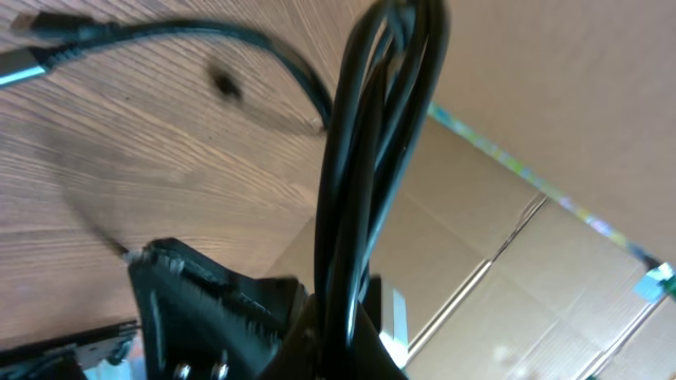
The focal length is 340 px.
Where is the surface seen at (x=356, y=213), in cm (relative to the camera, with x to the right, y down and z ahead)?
(0.4, 0.5, 7.9)

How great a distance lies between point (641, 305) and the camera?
759 mm

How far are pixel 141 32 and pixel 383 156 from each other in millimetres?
338

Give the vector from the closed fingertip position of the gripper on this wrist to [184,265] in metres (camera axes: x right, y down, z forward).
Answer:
(-0.069, 0.000, 0.059)

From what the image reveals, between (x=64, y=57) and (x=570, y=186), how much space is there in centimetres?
86.6

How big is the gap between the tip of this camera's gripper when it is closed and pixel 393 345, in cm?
8.5

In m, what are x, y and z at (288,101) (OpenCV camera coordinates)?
(-0.083, -0.146, 0.564)

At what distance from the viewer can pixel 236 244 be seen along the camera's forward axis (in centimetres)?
74.2

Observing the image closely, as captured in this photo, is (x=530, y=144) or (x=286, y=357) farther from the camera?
(x=530, y=144)

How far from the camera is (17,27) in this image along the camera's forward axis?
0.835ft

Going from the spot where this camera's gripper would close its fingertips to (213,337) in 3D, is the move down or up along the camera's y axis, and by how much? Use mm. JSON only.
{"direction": "down", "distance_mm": 34}

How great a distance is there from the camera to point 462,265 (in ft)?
2.87

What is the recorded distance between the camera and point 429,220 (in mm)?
914

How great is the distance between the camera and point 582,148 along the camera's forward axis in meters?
0.58

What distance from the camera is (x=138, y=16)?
1.020 ft

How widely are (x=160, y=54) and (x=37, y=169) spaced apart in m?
0.16

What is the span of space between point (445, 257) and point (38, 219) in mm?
806

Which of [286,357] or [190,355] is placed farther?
[190,355]

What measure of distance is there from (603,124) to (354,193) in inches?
22.21

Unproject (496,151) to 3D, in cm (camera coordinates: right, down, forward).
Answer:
(40.5, -10.0, 87.7)

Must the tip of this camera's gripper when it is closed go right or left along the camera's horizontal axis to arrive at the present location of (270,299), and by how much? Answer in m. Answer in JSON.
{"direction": "left", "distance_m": 0.037}

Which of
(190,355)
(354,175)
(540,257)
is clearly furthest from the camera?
(540,257)

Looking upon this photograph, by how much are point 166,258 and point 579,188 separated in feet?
2.67

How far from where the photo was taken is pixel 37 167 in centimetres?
32.7

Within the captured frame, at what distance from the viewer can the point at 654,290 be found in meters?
0.76

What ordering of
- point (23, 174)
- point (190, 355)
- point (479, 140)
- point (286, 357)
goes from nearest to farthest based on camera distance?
point (286, 357) < point (190, 355) < point (23, 174) < point (479, 140)

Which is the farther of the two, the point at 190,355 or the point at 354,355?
the point at 190,355
